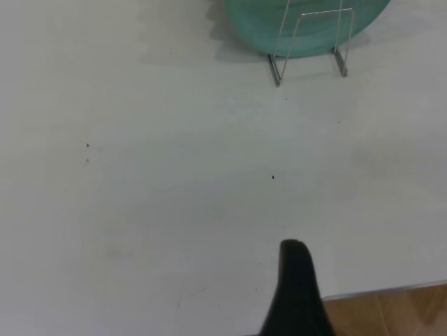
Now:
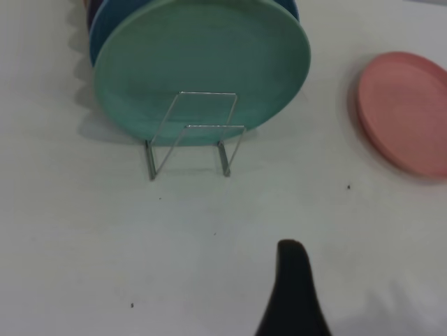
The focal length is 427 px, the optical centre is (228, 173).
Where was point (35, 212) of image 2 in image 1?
[190, 116]
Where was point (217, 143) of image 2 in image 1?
[332, 51]
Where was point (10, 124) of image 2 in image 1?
[165, 58]
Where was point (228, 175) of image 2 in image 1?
[345, 75]
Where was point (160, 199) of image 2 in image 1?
[285, 99]
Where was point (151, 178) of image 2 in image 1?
[277, 85]
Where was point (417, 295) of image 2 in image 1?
out of view
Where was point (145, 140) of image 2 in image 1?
[268, 54]
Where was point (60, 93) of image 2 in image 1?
[198, 31]
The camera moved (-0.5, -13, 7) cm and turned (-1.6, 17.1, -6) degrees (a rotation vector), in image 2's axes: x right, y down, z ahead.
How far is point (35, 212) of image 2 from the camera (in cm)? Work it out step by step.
Match in image 1: (190, 116)
Lens distortion: small
Corrected for the turn = (190, 116) rotated by (1.6, -17.1, 6) degrees = (61, 88)
Shift in y = 88 − 212 = -124 px
Pixels from centre = 88 − 173 = -85 px
Depth = (focal length × move down − pixels from centre × move ahead) / shift = (427 × (-13) − (-85) × 7) / (-124) = (-5551 − (-595)) / (-124) = -4956 / (-124) = 40.0 cm
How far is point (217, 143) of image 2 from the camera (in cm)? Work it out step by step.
Match in image 1: (332, 51)
Lens distortion: small
Corrected for the turn = (332, 51) rotated by (1.6, -17.1, 6) degrees = (216, 47)
Shift in y = 47 − 143 = -96 px
Pixels from centre = 47 − 173 = -126 px
Depth = (focal length × move down − pixels from centre × move ahead) / shift = (427 × (-13) − (-126) × 7) / (-96) = (-5551 − (-882)) / (-96) = -4669 / (-96) = 48.6 cm
